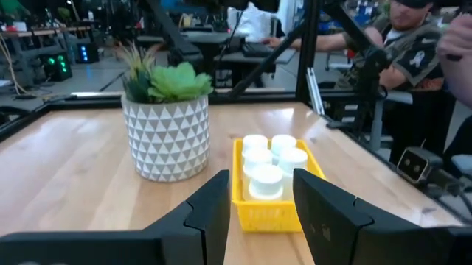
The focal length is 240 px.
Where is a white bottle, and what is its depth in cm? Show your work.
Pixel: (266, 187)
Edges: (250, 182), (282, 182)
Apparent span = 282 - 250 = 32 px
Actual span ≈ 3.5 cm
Distance from the camera = focal length * actual span / apparent span = 240 * 3.5 / 32 = 26.2 cm
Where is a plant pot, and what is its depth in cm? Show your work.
Pixel: (167, 126)
Edges: (129, 138), (209, 138)
Apparent span = 209 - 129 = 80 px
Actual span ≈ 12.0 cm
Distance from the camera = focal length * actual span / apparent span = 240 * 12.0 / 80 = 36.0 cm
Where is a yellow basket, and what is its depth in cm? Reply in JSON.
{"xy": [268, 216], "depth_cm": 26.3}
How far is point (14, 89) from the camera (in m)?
3.29
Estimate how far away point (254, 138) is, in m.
0.35
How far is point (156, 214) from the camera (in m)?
0.32
